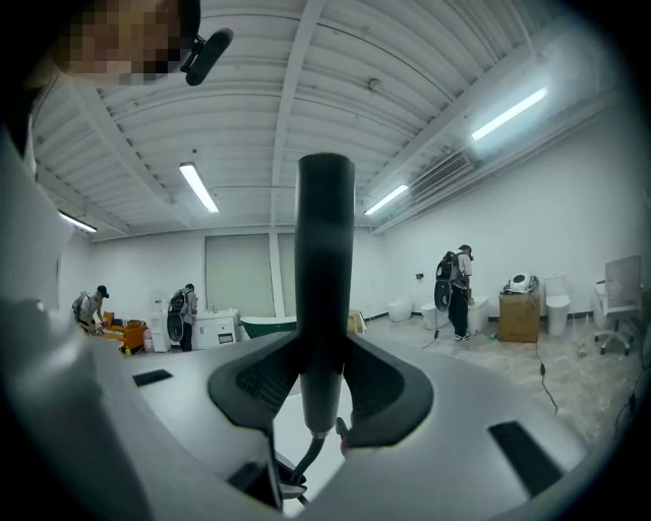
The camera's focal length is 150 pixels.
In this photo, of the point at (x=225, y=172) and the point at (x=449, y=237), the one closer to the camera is the point at (x=225, y=172).
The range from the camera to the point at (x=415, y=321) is 3.36 metres.
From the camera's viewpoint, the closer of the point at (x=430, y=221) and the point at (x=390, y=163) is the point at (x=390, y=163).
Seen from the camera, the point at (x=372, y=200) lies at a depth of 3.28 metres.
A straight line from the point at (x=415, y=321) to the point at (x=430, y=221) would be 2.47 metres long.
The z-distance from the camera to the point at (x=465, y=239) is 2.50 metres.
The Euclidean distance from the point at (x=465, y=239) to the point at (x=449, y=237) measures 0.38 metres.
